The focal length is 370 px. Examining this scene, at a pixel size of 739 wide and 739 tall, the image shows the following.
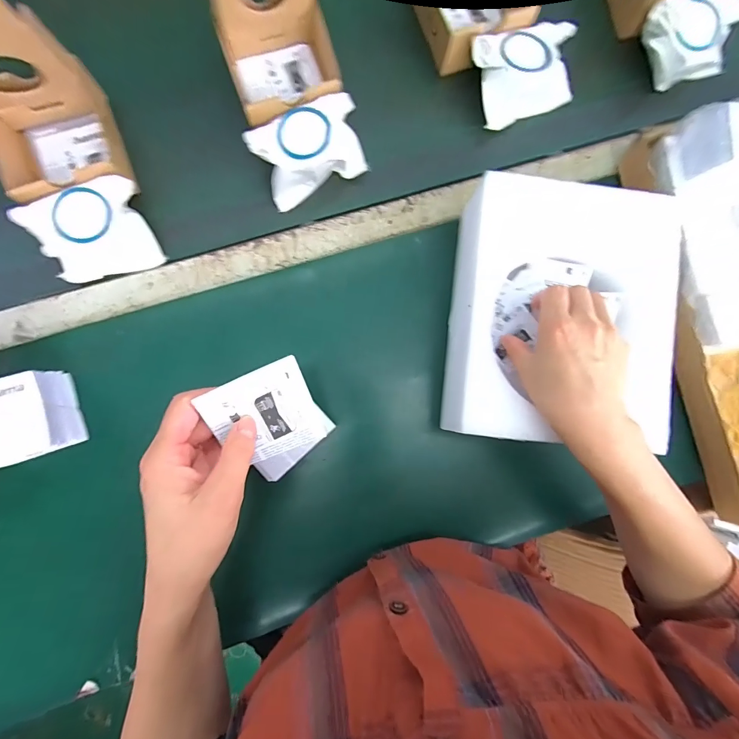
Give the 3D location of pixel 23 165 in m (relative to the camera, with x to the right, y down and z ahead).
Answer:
(-0.337, -0.197, 0.371)

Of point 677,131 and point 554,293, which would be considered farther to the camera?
point 677,131

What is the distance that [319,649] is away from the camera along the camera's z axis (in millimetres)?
233

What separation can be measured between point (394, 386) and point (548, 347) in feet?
0.58

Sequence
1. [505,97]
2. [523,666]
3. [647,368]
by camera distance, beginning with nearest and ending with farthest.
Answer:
[523,666] → [647,368] → [505,97]

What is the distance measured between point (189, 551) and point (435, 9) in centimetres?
54.2

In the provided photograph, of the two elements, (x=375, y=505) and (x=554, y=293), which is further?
(x=375, y=505)

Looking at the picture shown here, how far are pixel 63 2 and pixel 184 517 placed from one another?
22.64 inches

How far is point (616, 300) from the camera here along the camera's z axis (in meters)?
0.36

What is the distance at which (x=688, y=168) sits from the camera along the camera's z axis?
0.37m

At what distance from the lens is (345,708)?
20.0cm

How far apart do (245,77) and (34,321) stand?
1.107ft

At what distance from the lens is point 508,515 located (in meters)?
0.40

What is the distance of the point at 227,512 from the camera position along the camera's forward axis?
23.9 centimetres

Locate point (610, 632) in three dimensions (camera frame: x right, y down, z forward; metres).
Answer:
(0.163, 0.178, 0.247)

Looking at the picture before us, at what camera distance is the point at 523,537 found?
38.4cm

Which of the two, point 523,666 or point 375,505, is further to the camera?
point 375,505

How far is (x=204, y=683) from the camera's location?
0.28 m

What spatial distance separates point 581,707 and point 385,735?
0.10 m

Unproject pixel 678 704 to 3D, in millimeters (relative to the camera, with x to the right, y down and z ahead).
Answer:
(173, 188, 202)

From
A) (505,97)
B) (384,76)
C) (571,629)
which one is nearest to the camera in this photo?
(571,629)

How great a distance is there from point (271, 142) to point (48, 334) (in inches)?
11.72

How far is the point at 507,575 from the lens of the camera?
30.1 cm
